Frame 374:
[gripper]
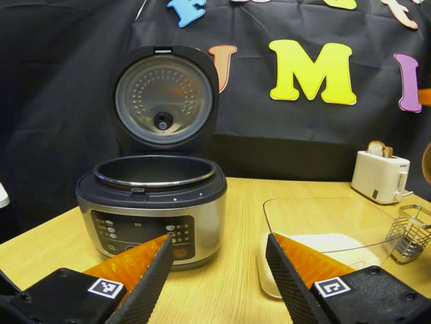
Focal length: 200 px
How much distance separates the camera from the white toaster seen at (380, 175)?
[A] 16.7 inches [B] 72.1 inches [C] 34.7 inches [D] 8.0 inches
A
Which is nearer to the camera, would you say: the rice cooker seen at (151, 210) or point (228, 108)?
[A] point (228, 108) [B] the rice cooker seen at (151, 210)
B
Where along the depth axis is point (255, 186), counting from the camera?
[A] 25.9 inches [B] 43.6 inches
A
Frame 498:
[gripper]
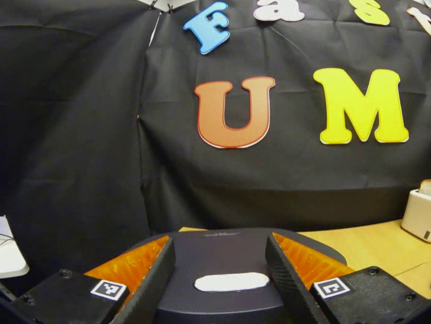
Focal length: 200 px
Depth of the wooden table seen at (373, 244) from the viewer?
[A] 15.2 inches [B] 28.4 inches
A
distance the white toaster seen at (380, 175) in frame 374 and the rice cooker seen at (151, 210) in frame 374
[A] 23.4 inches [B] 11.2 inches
A
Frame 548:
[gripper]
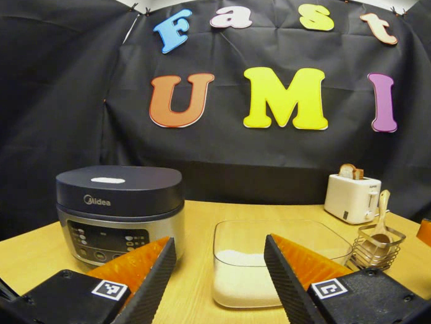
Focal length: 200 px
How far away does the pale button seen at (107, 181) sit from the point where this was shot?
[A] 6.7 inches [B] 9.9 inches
B
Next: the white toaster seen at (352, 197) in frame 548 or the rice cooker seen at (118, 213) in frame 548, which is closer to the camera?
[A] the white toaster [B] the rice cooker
B
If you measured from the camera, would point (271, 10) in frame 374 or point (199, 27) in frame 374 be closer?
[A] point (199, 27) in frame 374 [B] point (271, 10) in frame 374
B
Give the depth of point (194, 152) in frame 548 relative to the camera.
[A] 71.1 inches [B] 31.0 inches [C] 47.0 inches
B
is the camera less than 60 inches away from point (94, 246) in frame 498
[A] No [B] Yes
B
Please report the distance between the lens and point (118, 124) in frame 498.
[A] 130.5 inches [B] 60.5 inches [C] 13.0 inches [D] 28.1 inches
D
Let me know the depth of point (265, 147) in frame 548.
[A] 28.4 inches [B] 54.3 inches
A
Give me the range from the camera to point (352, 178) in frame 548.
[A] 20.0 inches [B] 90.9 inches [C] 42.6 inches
A
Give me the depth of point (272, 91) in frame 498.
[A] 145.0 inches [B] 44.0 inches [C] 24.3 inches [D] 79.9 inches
C
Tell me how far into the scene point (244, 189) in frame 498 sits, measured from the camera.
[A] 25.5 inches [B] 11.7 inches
A
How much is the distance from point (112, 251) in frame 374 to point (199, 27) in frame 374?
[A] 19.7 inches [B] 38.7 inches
B
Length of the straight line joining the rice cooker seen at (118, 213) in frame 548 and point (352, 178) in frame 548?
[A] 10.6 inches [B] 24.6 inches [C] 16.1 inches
B
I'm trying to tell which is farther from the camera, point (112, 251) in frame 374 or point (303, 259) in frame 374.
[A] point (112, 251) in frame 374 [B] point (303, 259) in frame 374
A
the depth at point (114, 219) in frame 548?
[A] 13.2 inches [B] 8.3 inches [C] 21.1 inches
B
